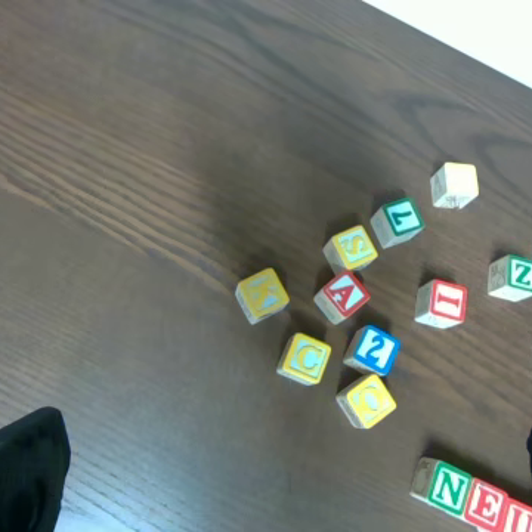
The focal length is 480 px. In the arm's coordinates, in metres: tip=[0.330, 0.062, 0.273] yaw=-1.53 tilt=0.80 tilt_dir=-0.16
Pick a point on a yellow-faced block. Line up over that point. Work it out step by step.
Yellow-faced block: pixel (302, 364)
Spot straight below the gripper: (212, 429)
Gap right in the image ≈ 0.061 m
Gap up in the image ≈ 0.048 m
Image right, in the arm's axes = (cos(yaw), sin(yaw)) = (cos(-1.53), sin(-1.53)) = (0.041, -0.999)
Image up, in the arm's axes = (-sin(yaw), cos(yaw)) = (0.999, 0.041)
Move = gap right × image right + gap up × image up = 0.061 × (0.041, -0.999) + 0.048 × (0.999, 0.041) = (0.050, -0.059) m
Goal = tip + move = (0.330, 0.062) + (0.050, -0.059) = (0.380, 0.003) m
Distance to move = √(0.050² + (-0.059)²) = 0.077 m
Already lined up (within 0.02 m)? 0.077 ≥ 0.02, so no
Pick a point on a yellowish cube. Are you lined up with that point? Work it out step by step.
Yellowish cube: pixel (259, 293)
Spot straight below the gripper: (212, 429)
Gap right in the image ≈ 0.027 m
Gap up in the image ≈ 0.099 m
Image right, in the arm's axes = (cos(yaw), sin(yaw)) = (cos(-1.53), sin(-1.53)) = (0.041, -0.999)
Image up, in the arm's axes = (-sin(yaw), cos(yaw)) = (0.999, 0.041)
Move = gap right × image right + gap up × image up = 0.027 × (0.041, -0.999) + 0.099 × (0.999, 0.041) = (0.100, -0.023) m
Goal = tip + move = (0.330, 0.062) + (0.100, -0.023) = (0.430, 0.039) m
Distance to move = √(0.100² + (-0.023)²) = 0.103 m
Lined up (within 0.02 m)? 0.103 ≥ 0.02, so no
